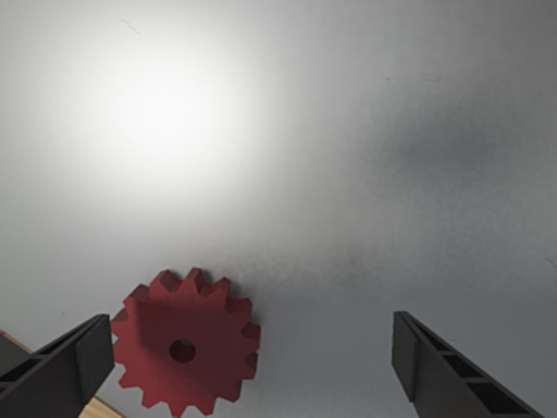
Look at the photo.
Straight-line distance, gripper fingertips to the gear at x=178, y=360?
approx. 3.8 centimetres
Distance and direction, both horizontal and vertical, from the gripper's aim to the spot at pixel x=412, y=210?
5.6 centimetres to the right, then 3.5 centimetres up
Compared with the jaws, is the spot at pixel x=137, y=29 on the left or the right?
left
